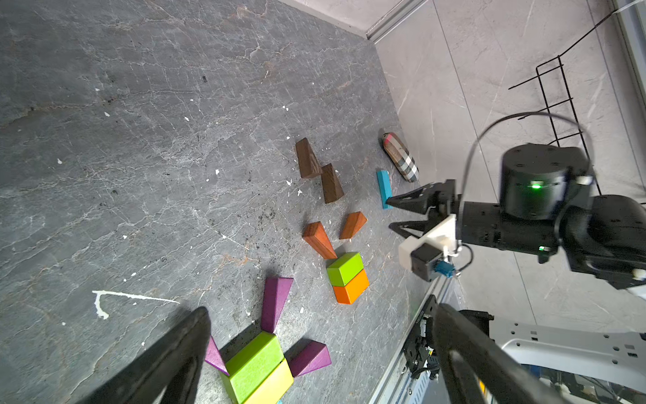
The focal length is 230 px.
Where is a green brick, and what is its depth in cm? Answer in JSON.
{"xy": [254, 362], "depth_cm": 24.2}
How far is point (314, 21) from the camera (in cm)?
51.7
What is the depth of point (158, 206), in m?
0.239
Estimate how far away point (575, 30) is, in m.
0.491
